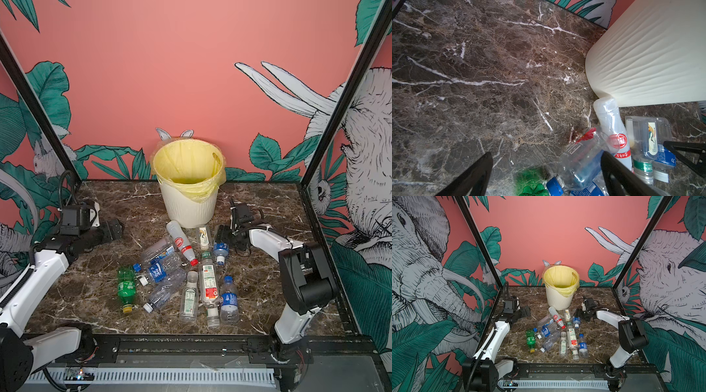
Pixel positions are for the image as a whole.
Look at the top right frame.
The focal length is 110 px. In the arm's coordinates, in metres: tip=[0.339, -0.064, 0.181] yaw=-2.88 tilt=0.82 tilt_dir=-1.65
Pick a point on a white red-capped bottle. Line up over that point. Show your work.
White red-capped bottle: at (611, 128)
Where the gripper would land: (520, 141)
Offset right in the picture ≈ 0.214 m
Offset up in the picture ≈ 0.025 m
Picture right, in the arm's axes = (cos(yaw), sin(yaw)) = (cos(-2.88), sin(-2.88)) = (-0.966, -0.259)
Picture up, in the arm's axes = (-sin(yaw), cos(yaw)) = (0.259, -0.966)
Move = offset right · picture right + offset up · picture up = 0.214 · (-0.966, -0.259) + 0.025 · (0.259, -0.966) = (-0.200, -0.080) m
New position = tip + move = (0.339, -0.064) + (-0.200, -0.080) = (0.139, -0.144) m
Distance to move = √((-0.200)² + (-0.080)²) = 0.215 m
Already lined up (within 0.02 m)? 0.215 ≥ 0.02, so no
